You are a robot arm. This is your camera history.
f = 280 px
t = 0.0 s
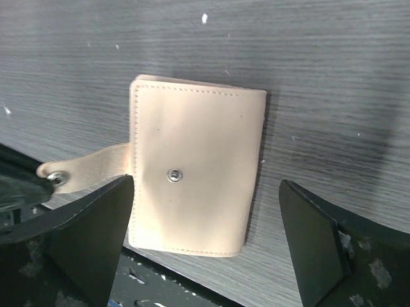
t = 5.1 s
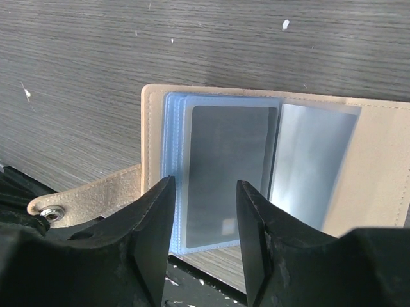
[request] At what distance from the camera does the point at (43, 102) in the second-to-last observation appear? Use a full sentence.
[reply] Looking through the camera, the point at (43, 102) in the second-to-last observation is about 28.3 cm away.
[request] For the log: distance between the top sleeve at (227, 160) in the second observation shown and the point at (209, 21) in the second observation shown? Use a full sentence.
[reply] The top sleeve at (227, 160) in the second observation shown and the point at (209, 21) in the second observation shown sit about 9.3 cm from each other.
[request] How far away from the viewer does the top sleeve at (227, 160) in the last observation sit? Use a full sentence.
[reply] The estimated depth of the top sleeve at (227, 160) in the last observation from the camera is 16.0 cm.
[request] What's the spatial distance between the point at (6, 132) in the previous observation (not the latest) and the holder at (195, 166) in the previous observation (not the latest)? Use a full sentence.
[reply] The point at (6, 132) in the previous observation (not the latest) and the holder at (195, 166) in the previous observation (not the latest) are 29.5 cm apart.
